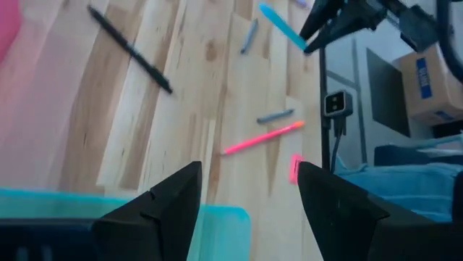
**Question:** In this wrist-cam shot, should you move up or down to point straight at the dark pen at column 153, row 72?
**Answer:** Up

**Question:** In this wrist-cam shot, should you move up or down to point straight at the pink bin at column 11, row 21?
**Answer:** Up

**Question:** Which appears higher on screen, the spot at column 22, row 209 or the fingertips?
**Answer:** The fingertips

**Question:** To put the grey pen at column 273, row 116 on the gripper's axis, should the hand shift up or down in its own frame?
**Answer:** Down

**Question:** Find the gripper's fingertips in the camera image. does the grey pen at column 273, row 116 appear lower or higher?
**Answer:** Higher

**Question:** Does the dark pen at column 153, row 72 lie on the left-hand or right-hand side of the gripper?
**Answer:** Left

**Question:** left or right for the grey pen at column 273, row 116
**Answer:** Right

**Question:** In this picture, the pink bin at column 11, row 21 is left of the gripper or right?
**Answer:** Left

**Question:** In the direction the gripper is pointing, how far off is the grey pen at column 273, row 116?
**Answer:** Approximately 29.4 centimeters

